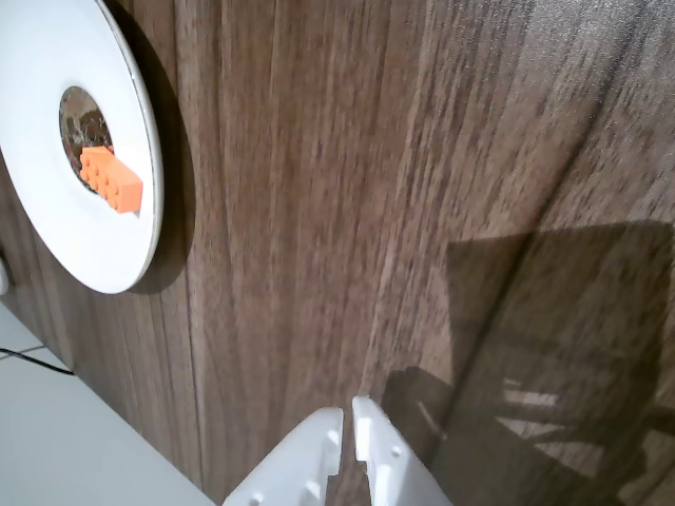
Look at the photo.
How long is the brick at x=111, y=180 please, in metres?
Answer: About 0.041 m
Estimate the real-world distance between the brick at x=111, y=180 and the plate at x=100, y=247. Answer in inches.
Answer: About 2.5 in
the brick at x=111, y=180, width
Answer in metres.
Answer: About 0.020 m
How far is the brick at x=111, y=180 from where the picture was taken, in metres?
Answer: About 0.182 m
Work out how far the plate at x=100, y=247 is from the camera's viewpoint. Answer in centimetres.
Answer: About 22.8 cm
